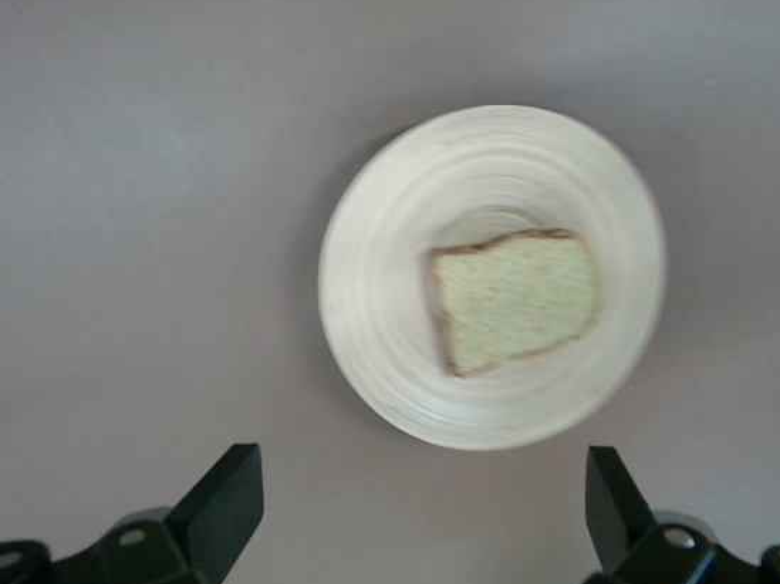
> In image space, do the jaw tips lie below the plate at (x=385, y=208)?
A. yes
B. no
A. yes
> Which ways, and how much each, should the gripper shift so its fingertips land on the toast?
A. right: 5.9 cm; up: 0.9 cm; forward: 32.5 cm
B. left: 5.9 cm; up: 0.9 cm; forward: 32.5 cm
A. right: 5.9 cm; up: 0.9 cm; forward: 32.5 cm
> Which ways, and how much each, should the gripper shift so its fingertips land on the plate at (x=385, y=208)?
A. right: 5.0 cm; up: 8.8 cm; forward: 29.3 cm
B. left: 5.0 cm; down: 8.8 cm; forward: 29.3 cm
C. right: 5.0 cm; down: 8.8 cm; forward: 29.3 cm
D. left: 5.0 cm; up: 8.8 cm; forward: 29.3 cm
D. left: 5.0 cm; up: 8.8 cm; forward: 29.3 cm
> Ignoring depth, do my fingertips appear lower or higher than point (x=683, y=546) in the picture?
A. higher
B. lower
A. higher
